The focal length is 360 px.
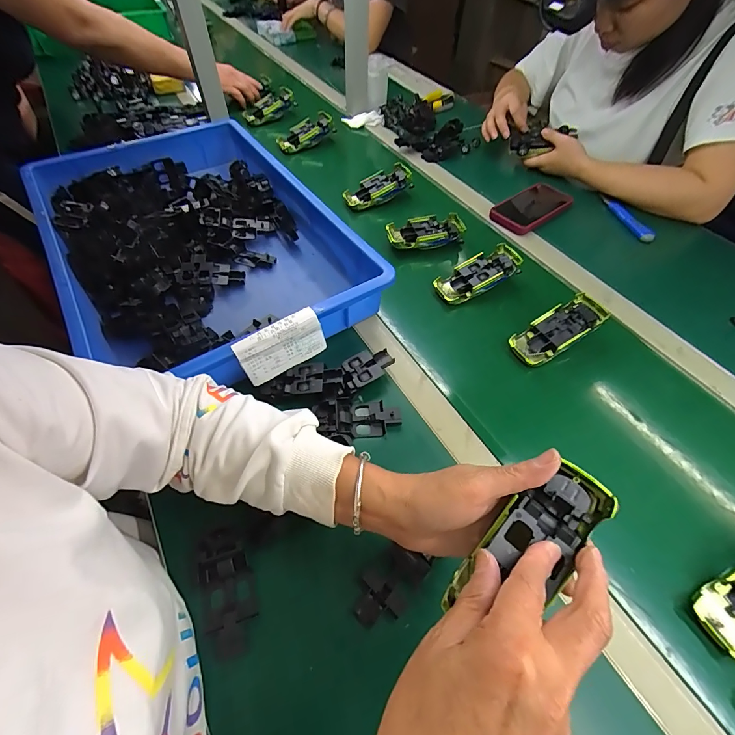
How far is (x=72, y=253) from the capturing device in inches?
19.90

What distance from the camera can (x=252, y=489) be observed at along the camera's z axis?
310 millimetres

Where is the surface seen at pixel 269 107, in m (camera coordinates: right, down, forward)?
(-0.247, -0.655, 0.918)

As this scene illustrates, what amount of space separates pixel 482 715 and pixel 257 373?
354 mm

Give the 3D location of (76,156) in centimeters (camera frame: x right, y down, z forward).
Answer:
(-51.1, -37.0, 63.8)

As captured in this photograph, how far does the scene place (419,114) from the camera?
90.2cm

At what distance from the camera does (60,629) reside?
0.590 feet

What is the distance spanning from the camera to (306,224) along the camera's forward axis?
2.046ft

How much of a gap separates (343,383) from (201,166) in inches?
24.04

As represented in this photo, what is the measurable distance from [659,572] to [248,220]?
2.271 ft

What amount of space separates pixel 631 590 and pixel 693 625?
0.179ft

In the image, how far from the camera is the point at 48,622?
0.577 feet

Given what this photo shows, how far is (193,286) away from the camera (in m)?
0.513

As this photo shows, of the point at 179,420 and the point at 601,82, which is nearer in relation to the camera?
the point at 179,420

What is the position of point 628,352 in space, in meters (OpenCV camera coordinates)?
(0.361, -0.020, 0.504)

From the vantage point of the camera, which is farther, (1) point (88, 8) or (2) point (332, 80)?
(2) point (332, 80)

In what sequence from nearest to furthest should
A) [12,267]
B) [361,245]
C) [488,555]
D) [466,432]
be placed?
[488,555], [466,432], [361,245], [12,267]

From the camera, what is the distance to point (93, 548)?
0.209m

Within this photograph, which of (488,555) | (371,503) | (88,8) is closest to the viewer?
(488,555)

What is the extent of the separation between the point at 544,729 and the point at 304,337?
14.55 inches

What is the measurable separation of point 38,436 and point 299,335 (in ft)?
0.844

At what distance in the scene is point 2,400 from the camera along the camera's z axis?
18.8 centimetres

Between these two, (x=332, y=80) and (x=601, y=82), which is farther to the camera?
(x=332, y=80)
